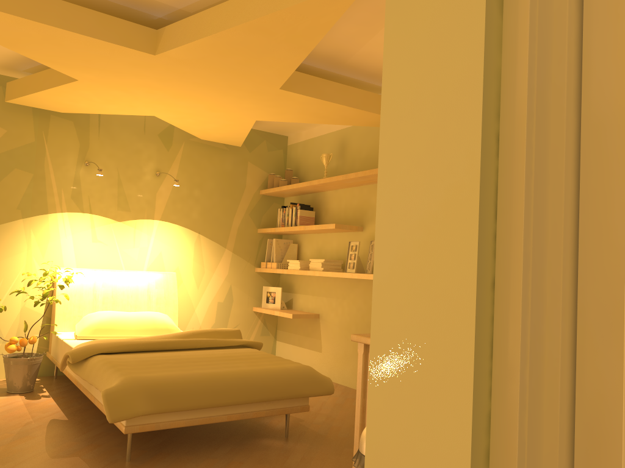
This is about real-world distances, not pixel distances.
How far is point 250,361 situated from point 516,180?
232 cm

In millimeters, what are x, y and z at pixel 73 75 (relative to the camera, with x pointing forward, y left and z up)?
(3487, 1539, 1024)

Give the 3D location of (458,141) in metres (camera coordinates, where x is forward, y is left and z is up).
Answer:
(1.25, -0.34, 0.21)

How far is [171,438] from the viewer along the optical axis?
9.94 feet

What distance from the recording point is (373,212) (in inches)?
179

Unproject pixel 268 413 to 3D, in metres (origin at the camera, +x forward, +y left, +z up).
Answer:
(2.96, 0.24, -0.98)

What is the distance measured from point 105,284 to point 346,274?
2048 mm

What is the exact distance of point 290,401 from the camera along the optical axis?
9.97 feet

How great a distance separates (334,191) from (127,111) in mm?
1919

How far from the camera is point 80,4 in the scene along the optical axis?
3038 millimetres

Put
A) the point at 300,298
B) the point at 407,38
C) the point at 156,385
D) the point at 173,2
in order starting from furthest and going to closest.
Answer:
1. the point at 300,298
2. the point at 173,2
3. the point at 156,385
4. the point at 407,38

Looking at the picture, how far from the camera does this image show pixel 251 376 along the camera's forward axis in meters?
2.87

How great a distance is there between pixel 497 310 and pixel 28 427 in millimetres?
2930

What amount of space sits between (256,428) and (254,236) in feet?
8.30

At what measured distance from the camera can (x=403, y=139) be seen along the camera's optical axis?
4.59 ft

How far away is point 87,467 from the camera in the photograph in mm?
2541

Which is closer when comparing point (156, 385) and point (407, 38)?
point (407, 38)

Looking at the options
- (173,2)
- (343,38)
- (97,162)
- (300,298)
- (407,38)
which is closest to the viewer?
(407,38)

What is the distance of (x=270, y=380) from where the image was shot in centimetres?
292

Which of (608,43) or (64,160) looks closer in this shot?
(608,43)

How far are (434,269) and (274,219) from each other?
14.7 feet

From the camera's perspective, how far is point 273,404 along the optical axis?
2.98m

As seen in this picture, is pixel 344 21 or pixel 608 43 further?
pixel 344 21
